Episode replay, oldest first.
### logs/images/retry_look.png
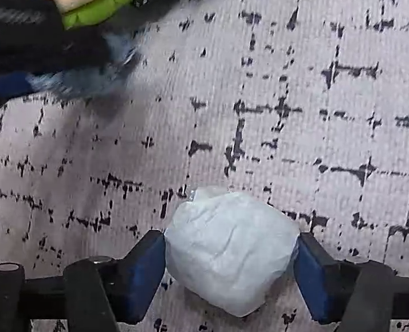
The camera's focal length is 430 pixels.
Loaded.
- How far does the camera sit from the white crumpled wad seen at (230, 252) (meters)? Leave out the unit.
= 0.130
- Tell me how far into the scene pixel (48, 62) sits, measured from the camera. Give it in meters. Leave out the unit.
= 0.140
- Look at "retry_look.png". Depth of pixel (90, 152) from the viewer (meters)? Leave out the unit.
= 0.220
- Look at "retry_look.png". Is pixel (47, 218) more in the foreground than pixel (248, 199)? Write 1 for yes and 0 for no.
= 0
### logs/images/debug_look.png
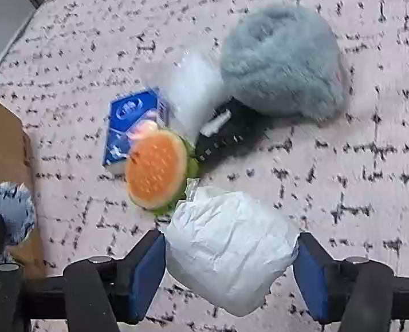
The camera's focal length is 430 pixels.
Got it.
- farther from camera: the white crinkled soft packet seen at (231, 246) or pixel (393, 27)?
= pixel (393, 27)
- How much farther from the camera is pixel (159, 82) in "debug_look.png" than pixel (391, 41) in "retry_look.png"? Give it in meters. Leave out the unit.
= 0.234
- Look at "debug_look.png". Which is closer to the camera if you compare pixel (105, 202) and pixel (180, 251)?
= pixel (180, 251)
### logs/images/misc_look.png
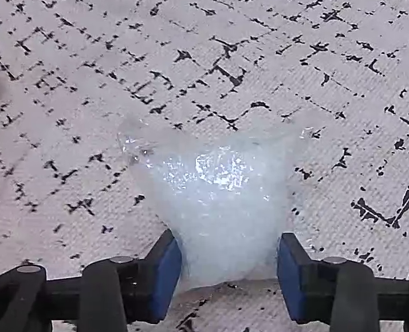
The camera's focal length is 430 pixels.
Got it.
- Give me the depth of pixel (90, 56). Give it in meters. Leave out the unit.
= 0.279
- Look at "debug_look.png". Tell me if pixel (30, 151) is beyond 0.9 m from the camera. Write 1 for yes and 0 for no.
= 0
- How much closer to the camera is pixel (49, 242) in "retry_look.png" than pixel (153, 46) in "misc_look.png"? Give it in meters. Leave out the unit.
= 0.056
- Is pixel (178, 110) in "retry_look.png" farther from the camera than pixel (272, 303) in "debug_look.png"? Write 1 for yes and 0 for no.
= 0
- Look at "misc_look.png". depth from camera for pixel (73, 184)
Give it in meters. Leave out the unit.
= 0.218
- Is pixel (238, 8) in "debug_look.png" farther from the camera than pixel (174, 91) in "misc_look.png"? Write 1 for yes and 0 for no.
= 1
